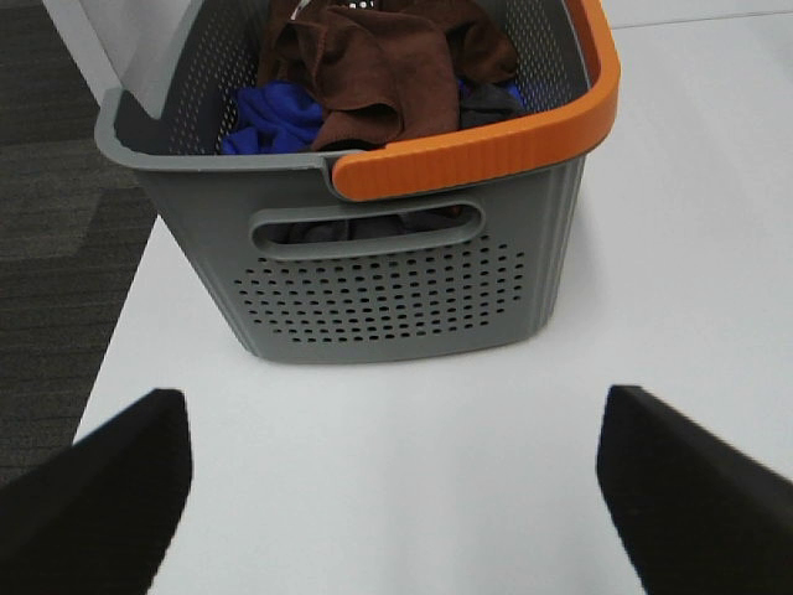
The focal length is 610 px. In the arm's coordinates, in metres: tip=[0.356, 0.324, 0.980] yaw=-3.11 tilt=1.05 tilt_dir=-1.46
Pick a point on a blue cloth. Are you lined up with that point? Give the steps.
Blue cloth: at (279, 118)
Spot straight below the gripper: below the image
Gap right in the image ≈ -0.109 m
Gap up in the image ≈ 0.346 m
Image right, in the arm's axes = (cos(yaw), sin(yaw)) = (cos(-3.11), sin(-3.11)) = (-1.000, -0.032)
Image up, in the arm's axes = (-sin(yaw), cos(yaw)) = (0.032, -1.000)
Move = gap right · image right + gap up · image up = -0.109 · (-1.000, -0.032) + 0.346 · (0.032, -1.000) = (0.120, -0.343) m
New position = tip + move = (0.356, 0.324) + (0.120, -0.343) = (0.476, -0.019) m
Distance to move = √(0.120² + (-0.343)²) = 0.363 m
Lined up (within 0.02 m)? 0.363 ≥ 0.02, so no
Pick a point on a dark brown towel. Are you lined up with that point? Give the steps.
Dark brown towel: at (378, 68)
Spot straight below the gripper: below the image
Gap right in the image ≈ -0.026 m
Gap up in the image ≈ 0.345 m
Image right, in the arm's axes = (cos(yaw), sin(yaw)) = (cos(-3.11), sin(-3.11)) = (-1.000, -0.032)
Image up, in the arm's axes = (-sin(yaw), cos(yaw)) = (0.032, -1.000)
Move = gap right · image right + gap up · image up = -0.026 · (-1.000, -0.032) + 0.345 · (0.032, -1.000) = (0.037, -0.344) m
New position = tip + move = (0.356, 0.324) + (0.037, -0.344) = (0.393, -0.020) m
Distance to move = √(0.037² + (-0.344)²) = 0.346 m
Lined up (within 0.02 m)? 0.346 ≥ 0.02, so no
